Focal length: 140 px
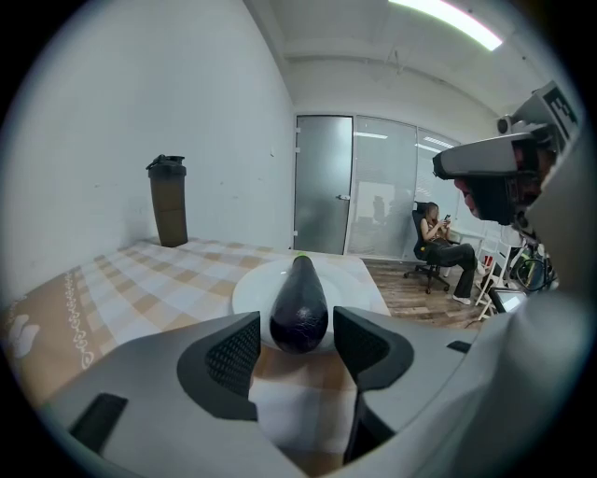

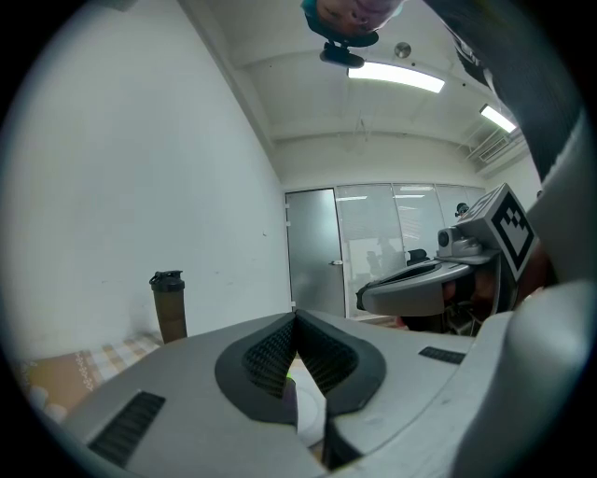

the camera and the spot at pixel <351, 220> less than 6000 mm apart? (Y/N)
Y

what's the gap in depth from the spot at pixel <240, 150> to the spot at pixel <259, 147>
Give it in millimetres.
457

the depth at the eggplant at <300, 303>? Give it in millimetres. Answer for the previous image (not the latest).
96

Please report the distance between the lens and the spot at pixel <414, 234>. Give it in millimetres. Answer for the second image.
2239

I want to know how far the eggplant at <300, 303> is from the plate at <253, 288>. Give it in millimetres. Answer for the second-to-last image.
88

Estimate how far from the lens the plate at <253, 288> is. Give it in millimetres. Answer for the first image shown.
163

